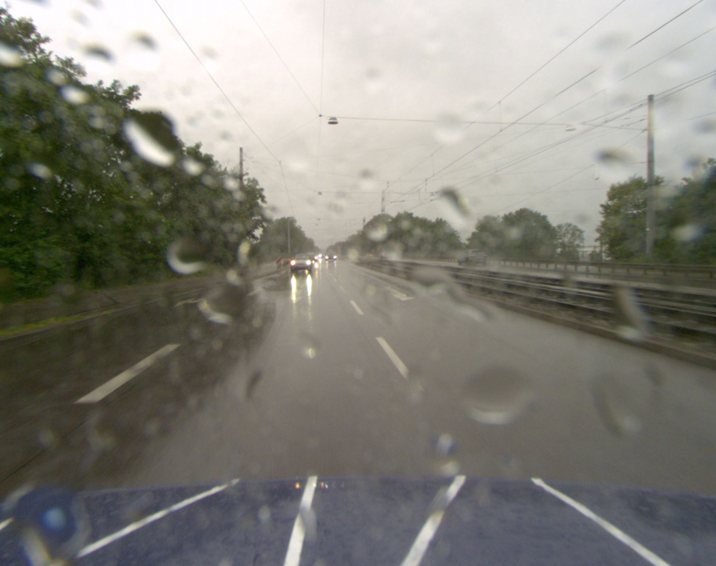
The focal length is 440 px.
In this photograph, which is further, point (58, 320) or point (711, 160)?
point (711, 160)

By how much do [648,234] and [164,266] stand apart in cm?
3399

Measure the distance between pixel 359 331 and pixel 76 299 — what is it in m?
11.8

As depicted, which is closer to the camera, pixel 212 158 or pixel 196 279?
pixel 196 279

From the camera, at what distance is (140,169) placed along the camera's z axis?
70.2 feet

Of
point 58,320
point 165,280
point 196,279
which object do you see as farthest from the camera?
point 196,279

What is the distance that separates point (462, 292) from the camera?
15.0 meters

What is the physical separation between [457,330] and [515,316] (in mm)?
2235

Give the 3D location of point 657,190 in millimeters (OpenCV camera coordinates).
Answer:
(20361, -6489, 32439)

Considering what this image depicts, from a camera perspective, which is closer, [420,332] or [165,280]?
[420,332]

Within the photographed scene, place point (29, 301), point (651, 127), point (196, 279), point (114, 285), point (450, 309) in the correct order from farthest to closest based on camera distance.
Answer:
point (651, 127), point (196, 279), point (114, 285), point (29, 301), point (450, 309)

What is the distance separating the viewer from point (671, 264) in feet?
84.4

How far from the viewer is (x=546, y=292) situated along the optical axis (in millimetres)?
14529

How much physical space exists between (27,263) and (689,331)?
17458 millimetres

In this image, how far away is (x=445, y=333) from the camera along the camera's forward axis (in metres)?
8.82

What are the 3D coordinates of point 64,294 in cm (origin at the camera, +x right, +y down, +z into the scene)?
(-1094, 42, 1510)

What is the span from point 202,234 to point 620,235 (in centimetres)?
3356

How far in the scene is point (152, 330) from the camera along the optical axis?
20400 millimetres

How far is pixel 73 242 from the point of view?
51.1ft

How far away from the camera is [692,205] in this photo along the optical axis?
2979 centimetres

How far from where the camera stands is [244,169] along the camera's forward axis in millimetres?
43107

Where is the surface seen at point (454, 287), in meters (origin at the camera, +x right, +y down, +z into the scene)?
(3.22, 0.13, 15.88)

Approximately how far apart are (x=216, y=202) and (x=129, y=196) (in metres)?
12.2
